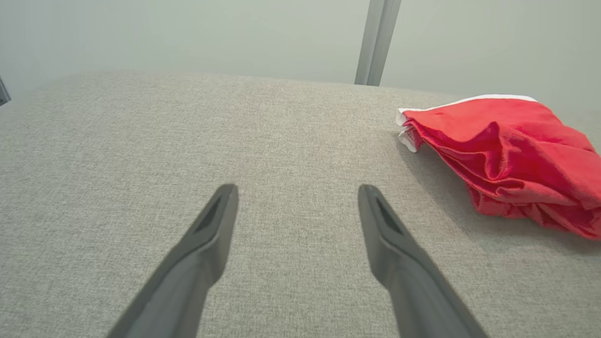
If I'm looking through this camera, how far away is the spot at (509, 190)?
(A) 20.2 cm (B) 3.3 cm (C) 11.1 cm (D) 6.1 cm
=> A
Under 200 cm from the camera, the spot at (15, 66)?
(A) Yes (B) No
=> A
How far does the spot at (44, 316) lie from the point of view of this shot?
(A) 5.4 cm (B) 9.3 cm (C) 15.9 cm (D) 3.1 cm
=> C
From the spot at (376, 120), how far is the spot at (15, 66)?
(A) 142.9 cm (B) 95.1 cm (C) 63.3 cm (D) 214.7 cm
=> B
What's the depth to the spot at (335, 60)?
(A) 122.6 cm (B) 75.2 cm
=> B
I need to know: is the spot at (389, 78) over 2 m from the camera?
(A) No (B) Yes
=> A
